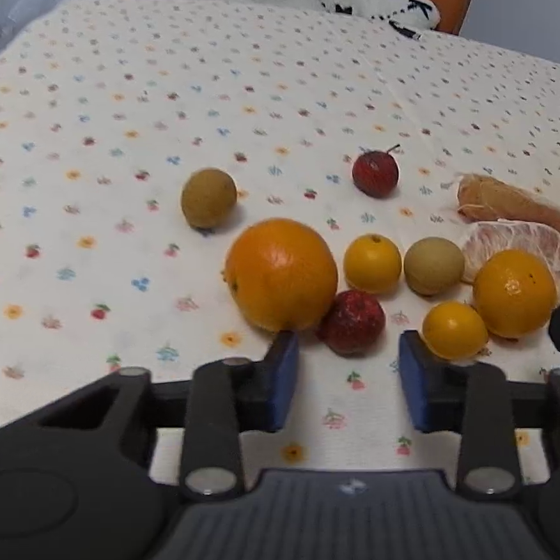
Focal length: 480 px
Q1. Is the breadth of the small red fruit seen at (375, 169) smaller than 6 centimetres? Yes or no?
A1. yes

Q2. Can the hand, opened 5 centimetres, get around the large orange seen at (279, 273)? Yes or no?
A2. yes

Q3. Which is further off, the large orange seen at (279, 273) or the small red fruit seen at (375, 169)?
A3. the small red fruit

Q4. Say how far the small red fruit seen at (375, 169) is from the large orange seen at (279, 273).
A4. 11.3 centimetres

